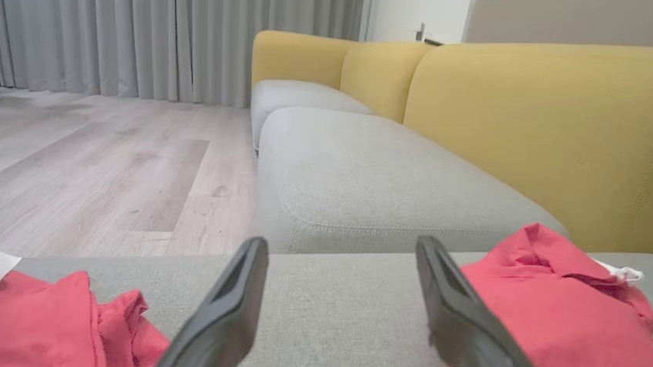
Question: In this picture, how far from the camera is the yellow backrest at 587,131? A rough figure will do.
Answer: It's roughly 75cm from the lens.

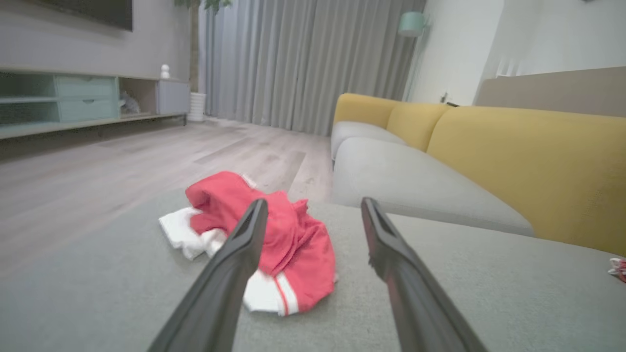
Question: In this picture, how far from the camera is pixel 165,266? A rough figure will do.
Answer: It's roughly 26cm from the lens.

